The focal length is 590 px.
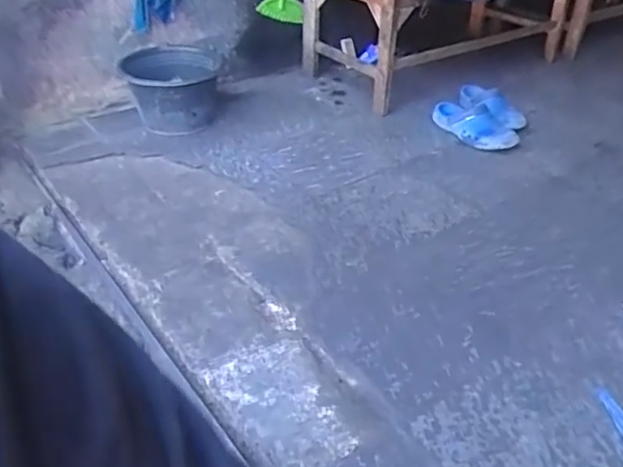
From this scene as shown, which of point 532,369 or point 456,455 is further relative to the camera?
point 532,369

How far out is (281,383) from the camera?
101.4 cm

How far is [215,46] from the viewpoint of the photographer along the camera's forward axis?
199.4cm

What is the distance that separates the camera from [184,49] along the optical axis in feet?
6.175

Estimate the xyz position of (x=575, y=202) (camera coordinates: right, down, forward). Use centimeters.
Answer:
(66.8, -7.9, 149.1)

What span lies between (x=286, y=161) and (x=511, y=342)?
2.629 ft

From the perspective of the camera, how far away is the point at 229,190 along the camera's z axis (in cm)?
150.9

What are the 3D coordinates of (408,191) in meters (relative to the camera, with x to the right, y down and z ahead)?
(0.250, -0.108, 1.519)

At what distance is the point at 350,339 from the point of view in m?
1.073

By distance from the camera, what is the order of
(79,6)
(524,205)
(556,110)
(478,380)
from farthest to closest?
(556,110) → (79,6) → (524,205) → (478,380)

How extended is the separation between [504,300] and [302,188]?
0.592m

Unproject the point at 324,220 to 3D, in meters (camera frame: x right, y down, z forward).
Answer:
(0.030, -0.032, 1.408)

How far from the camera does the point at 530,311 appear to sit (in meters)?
1.145

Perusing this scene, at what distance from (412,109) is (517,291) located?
0.832m

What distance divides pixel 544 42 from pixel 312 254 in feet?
4.861

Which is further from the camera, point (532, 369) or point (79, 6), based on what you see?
point (79, 6)

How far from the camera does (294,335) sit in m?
1.105

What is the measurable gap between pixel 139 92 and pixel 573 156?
1268 mm

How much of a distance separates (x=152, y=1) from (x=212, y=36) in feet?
0.748

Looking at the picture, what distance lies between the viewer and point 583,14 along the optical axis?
7.274 ft

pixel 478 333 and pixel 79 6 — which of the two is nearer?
pixel 478 333

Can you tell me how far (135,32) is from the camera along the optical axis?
1803mm

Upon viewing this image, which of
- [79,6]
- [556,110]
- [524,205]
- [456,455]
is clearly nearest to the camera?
[456,455]
